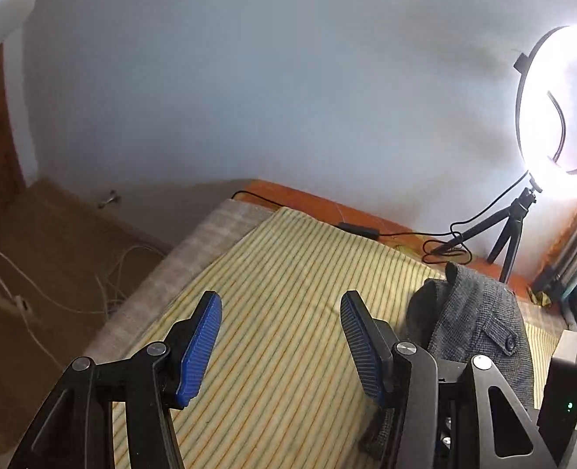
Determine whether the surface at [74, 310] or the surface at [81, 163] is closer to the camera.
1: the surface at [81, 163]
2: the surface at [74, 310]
2: the surface at [74, 310]

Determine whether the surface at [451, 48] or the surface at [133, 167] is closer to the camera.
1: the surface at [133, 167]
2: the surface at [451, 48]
2: the surface at [451, 48]

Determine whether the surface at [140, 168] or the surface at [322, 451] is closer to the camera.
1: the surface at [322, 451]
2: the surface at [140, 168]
1: the surface at [322, 451]

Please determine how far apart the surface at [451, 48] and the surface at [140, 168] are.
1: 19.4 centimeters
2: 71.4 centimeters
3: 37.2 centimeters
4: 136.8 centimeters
2: 71.4 centimeters

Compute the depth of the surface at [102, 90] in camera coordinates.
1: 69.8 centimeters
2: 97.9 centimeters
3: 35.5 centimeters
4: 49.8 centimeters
4: 49.8 centimeters

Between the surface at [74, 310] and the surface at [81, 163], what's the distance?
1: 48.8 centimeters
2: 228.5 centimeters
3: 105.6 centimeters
1: 48.8 centimeters

